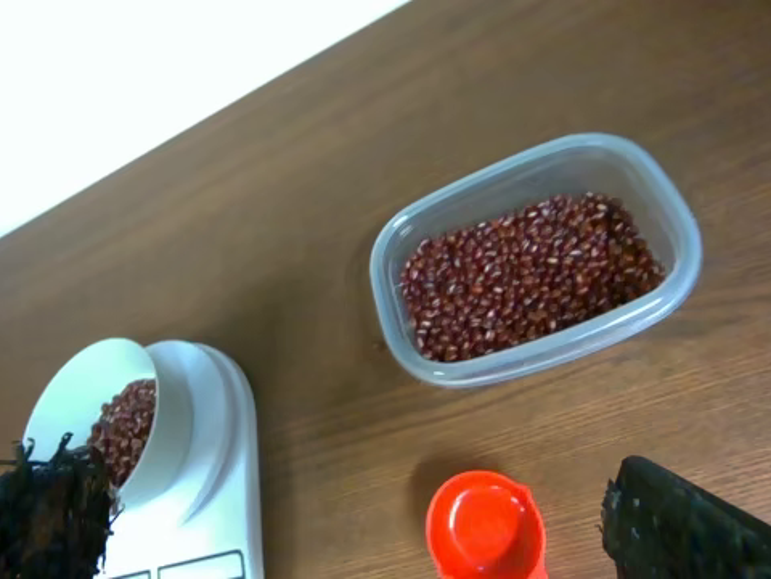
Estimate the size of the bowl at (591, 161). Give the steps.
Physical size: about 16.0 cm
Opposite edges: (381, 322), (683, 202)
Size in the image = sqrt((683 - 381)^2 + (322 - 202)^2) = 325 px
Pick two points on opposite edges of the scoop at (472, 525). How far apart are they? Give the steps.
Physical size: about 5.9 cm
Opposite edges: (426, 525), (542, 525)
Size in the image = 542 - 426 = 116 px
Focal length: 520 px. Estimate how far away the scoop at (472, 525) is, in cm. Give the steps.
Distance = focal length * physical size / size in the image = 520 * 5.9 / 116 = 26.4 cm
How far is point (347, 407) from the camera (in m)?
0.358
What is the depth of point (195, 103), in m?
0.582
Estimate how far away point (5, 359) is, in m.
0.557
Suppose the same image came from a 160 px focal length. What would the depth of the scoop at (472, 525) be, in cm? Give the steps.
Distance = focal length * physical size / size in the image = 160 * 5.9 / 116 = 8.1 cm
